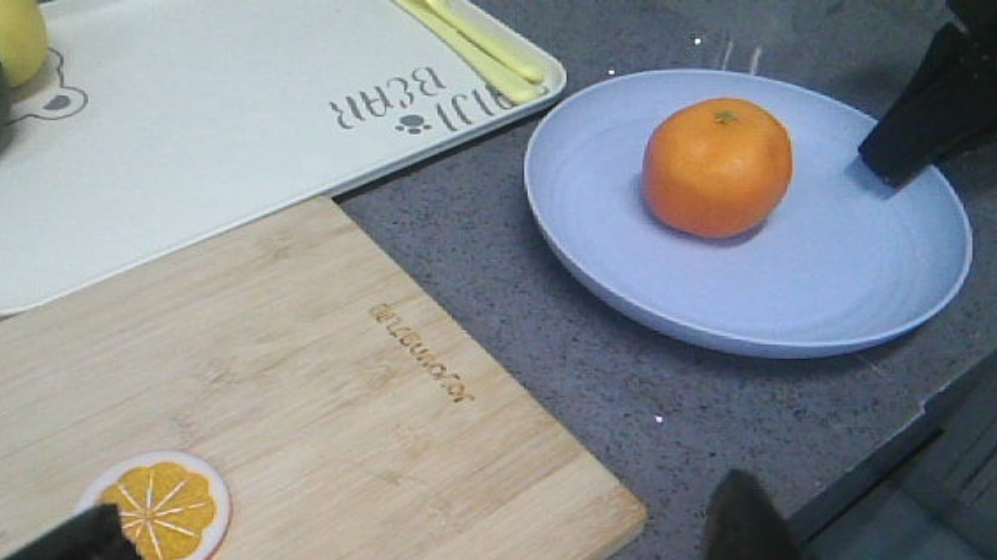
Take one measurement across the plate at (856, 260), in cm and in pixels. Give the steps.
Actual size ≈ 21.9 cm
Opposite edges: (526, 160), (966, 270)
Size in the image = √((966 − 526)² + (270 − 160)²) = 454 px
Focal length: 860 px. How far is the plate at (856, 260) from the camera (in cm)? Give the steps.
Distance = focal length × actual size ÷ size in the image = 860 × 21.9 ÷ 454 = 41.5 cm
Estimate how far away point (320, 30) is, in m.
0.584
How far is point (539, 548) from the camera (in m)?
0.325
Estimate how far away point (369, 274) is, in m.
0.415
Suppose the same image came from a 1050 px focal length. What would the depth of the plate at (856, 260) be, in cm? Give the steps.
Distance = focal length × actual size ÷ size in the image = 1050 × 21.9 ÷ 454 = 50.6 cm
